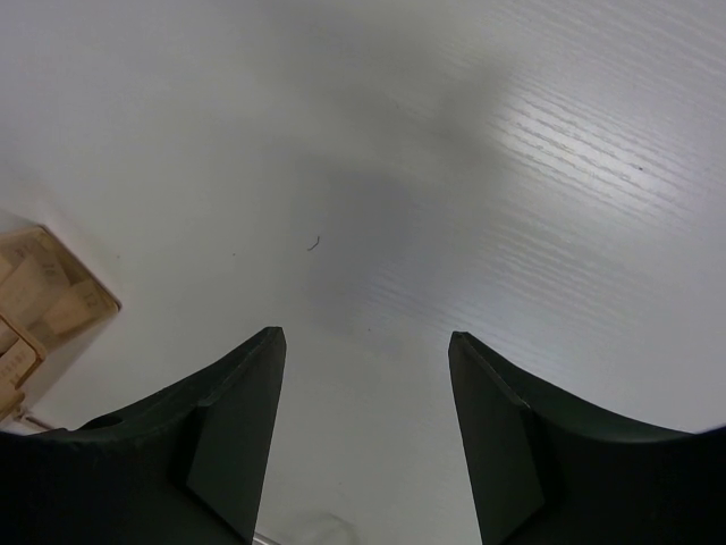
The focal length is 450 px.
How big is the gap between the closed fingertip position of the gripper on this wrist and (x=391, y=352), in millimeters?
114

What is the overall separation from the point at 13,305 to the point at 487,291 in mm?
277

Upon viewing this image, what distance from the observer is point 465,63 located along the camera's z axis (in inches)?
7.88

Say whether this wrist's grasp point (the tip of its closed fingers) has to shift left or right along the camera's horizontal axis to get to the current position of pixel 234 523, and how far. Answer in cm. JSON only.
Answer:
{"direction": "left", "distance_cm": 2.7}

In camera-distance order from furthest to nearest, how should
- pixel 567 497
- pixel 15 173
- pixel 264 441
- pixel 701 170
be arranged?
1. pixel 15 173
2. pixel 701 170
3. pixel 264 441
4. pixel 567 497

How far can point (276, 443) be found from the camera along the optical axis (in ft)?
0.992

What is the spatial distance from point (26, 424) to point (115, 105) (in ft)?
0.880

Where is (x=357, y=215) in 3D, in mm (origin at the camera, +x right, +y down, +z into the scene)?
(-7, -33, 235)

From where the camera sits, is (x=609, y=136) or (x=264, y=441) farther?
(x=609, y=136)

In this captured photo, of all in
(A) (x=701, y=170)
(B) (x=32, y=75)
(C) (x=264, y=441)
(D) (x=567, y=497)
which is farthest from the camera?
(B) (x=32, y=75)

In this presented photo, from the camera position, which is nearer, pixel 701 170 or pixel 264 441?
pixel 264 441

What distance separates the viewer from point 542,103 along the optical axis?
0.200 metres

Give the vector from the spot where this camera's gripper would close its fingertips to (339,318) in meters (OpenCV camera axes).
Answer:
(-0.015, 0.002, 0.110)

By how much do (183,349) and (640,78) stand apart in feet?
0.951

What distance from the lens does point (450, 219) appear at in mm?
226

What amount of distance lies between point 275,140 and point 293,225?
0.045 m

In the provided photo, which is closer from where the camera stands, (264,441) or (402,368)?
(264,441)

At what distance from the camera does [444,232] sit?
22.9 cm

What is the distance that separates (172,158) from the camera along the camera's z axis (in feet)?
0.804

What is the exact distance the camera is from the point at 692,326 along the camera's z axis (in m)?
0.220

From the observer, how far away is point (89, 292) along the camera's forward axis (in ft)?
0.909

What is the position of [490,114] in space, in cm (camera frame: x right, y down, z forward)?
(5.5, -7.6, 20.5)

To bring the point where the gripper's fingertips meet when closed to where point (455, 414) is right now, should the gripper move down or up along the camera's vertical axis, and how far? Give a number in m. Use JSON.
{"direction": "down", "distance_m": 0.060}

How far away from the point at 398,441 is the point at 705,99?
237 mm

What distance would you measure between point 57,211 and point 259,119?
0.149 m

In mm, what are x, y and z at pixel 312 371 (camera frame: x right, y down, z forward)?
(-36, 58, 275)

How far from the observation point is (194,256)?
0.264 m
